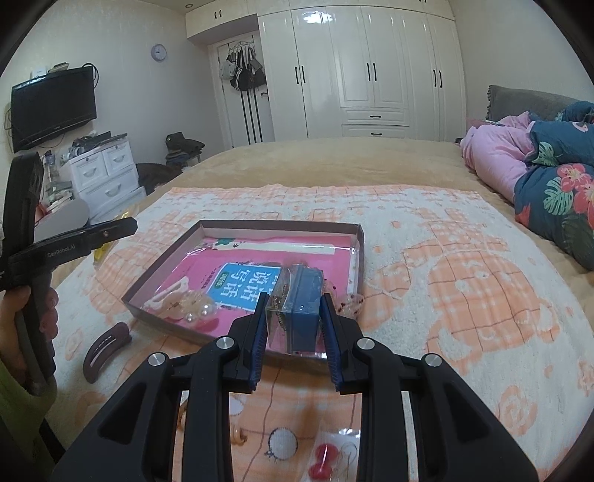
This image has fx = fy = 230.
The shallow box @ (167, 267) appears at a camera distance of 0.339m.
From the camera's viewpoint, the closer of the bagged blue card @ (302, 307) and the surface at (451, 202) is the bagged blue card @ (302, 307).
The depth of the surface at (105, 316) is 0.258m.
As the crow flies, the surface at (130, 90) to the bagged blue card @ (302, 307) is 2.474m.
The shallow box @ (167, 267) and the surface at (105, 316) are 0.146m apart.
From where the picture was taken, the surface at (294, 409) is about 0.161m away.
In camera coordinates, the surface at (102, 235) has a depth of 0.153m.
